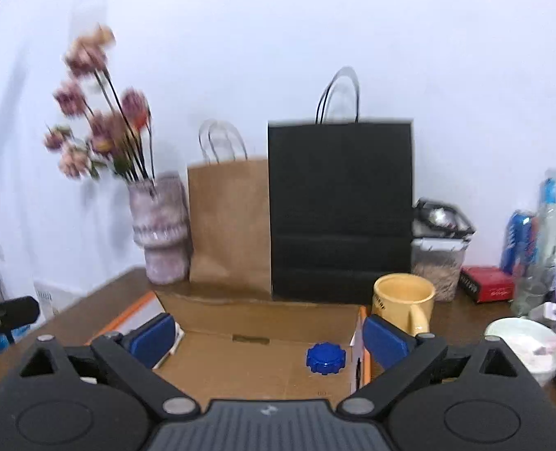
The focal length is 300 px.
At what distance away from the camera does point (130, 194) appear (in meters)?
0.625

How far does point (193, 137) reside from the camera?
678 mm

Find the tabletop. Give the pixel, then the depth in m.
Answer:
[462, 317], 0.447 m

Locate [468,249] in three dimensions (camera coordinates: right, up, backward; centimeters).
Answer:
(41.7, -4.6, -57.1)

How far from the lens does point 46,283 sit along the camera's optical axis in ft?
3.353

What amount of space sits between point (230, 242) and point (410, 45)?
22.21 inches

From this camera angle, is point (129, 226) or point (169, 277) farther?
point (129, 226)

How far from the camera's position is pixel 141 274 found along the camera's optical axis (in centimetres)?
73.0

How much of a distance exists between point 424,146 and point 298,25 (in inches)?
14.31

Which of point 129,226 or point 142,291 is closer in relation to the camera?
point 142,291

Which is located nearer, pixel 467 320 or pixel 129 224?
pixel 467 320

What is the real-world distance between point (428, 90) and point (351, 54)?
17.1 centimetres

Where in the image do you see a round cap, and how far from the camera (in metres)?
(325, 357), 0.370 metres

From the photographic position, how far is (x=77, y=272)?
938mm

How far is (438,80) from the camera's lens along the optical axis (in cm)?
50.3

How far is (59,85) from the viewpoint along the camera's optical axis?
2.494 feet

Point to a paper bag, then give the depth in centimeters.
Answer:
(229,229), 63.1 centimeters

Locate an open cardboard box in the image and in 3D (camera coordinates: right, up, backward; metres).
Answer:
[253,360], at (-0.034, -0.188, -0.397)

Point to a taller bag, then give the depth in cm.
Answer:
(342, 211), 51.6 cm

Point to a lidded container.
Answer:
(438, 253)

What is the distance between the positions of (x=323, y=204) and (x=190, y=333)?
1.027ft

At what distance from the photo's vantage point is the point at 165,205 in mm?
631

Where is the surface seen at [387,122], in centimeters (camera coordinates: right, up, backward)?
(18.0, 17.2, -45.9)
